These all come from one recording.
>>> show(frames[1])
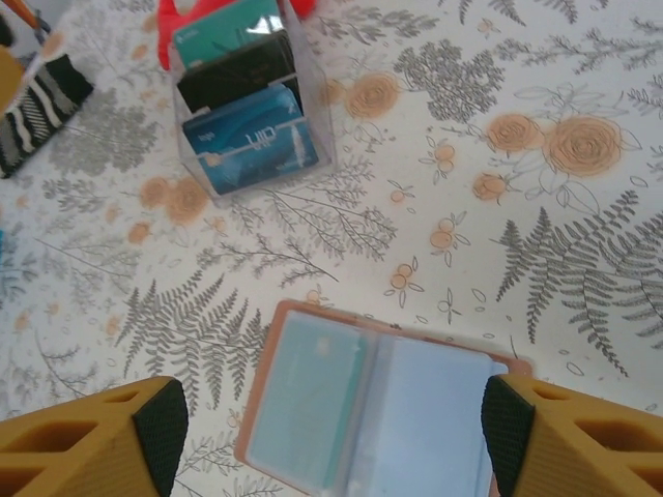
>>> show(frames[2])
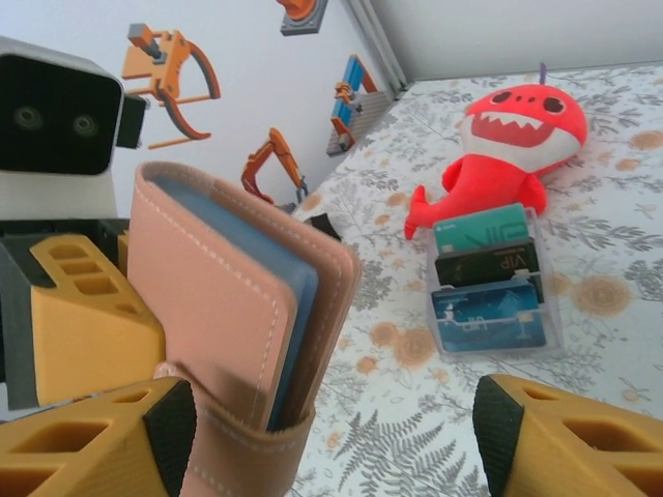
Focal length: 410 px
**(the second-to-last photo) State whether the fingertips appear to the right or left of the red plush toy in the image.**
right

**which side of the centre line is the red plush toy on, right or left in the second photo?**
right

